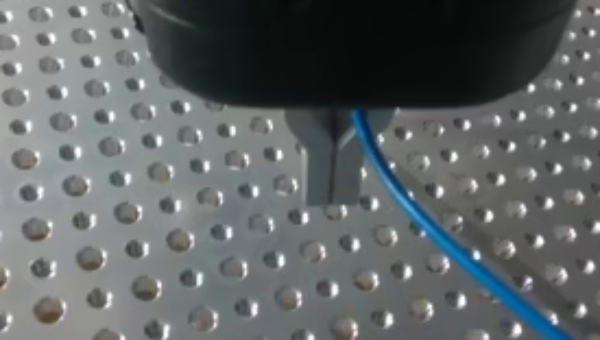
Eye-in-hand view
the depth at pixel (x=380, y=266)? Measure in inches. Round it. Around 9 inches.
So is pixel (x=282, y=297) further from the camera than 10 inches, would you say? No.
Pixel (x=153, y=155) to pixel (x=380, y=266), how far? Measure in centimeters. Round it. About 9 centimeters apart.
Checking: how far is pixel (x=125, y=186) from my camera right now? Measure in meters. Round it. It's roughly 0.23 meters from the lens.
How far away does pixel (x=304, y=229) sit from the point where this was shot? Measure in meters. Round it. Pixel (x=304, y=229) sits about 0.23 meters away.
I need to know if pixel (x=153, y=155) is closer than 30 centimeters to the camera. Yes.
